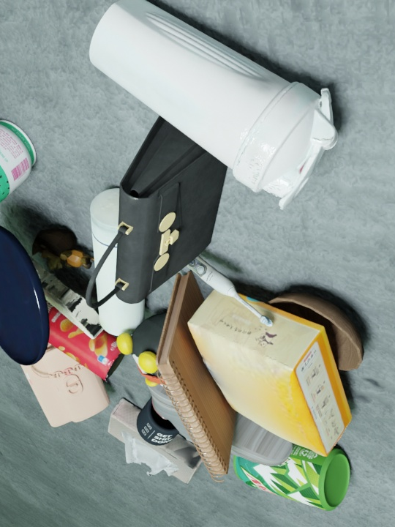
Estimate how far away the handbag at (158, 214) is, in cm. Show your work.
Edges: (174, 126), (125, 303)
Real size ≈ 18.4 cm
Apparent size = √((174 − 125)² + (303 − 126)²) = 184 px
Focal length ≈ 670 px
Depth = focal length × real size ÷ apparent size = 670 × 18.4 ÷ 184 = 67.0 cm
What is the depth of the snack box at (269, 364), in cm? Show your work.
Edges: (188, 326), (349, 408)
Real size ≈ 21.2 cm
Apparent size = √((349 − 188)² + (408 − 326)²) = 181 px
Depth = focal length × real size ÷ apparent size = 670 × 21.2 ÷ 181 = 78.5 cm
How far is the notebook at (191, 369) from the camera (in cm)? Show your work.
Edges: (176, 277), (228, 472)
Real size ≈ 25.1 cm
Apparent size = √((228 − 176)² + (472 − 277)²) = 202 px
Depth = focal length × real size ÷ apparent size = 670 × 25.1 ÷ 202 = 83.3 cm
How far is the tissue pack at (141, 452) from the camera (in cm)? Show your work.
Edges: (109, 419), (193, 476)
Real size ≈ 18.4 cm
Apparent size = √((193 − 109)² + (476 − 419)²) = 102 px
Depth = focal length × real size ÷ apparent size = 670 × 18.4 ÷ 102 = 120.9 cm
